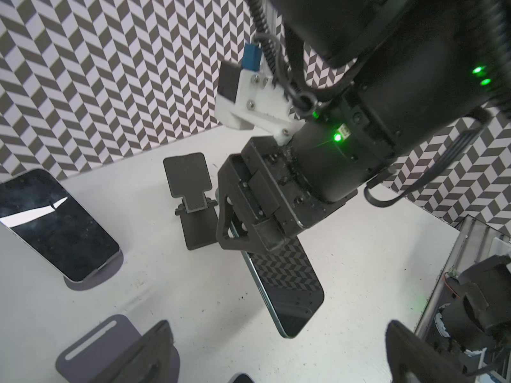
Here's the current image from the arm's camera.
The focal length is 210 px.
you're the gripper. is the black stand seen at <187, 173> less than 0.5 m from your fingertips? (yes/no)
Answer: Yes.
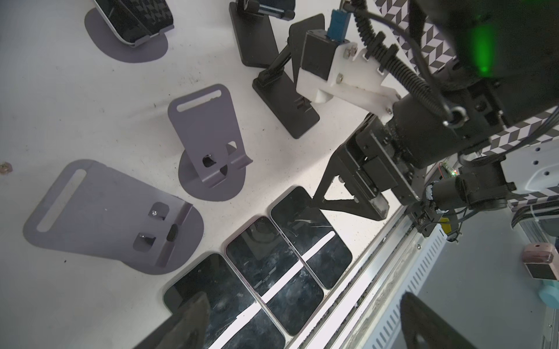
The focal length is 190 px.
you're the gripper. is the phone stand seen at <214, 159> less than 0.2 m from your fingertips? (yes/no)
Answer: Yes.
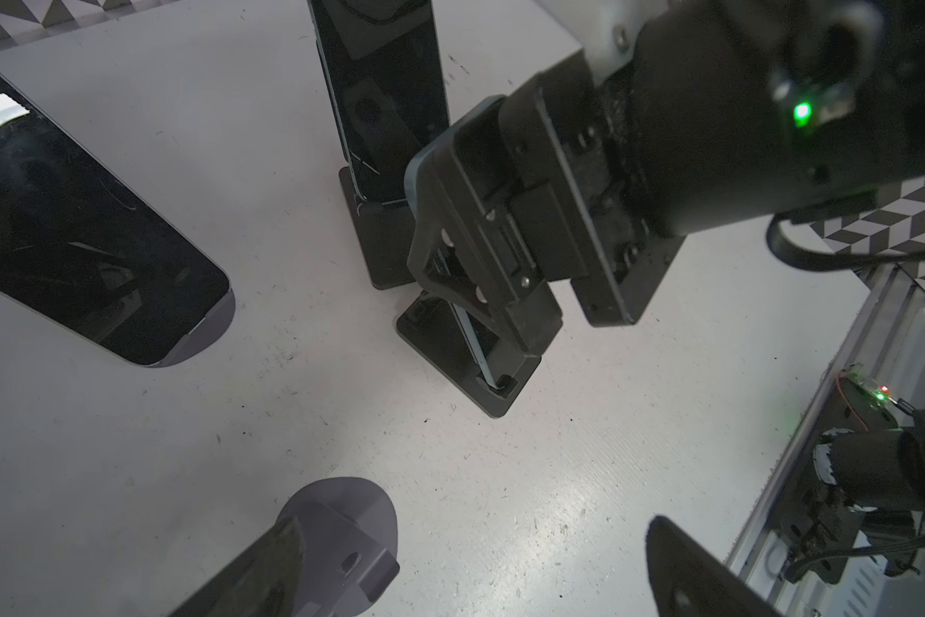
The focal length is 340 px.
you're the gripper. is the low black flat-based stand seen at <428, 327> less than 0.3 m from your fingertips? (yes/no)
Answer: Yes.
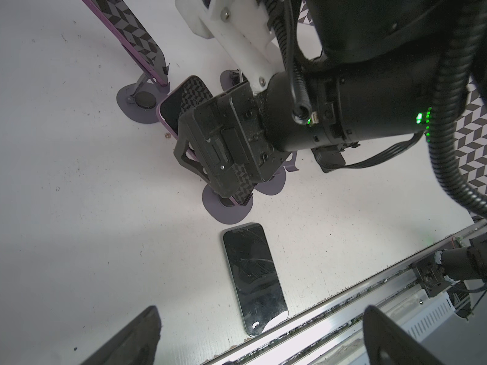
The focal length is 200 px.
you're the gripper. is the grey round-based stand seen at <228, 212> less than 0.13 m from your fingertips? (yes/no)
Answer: No.
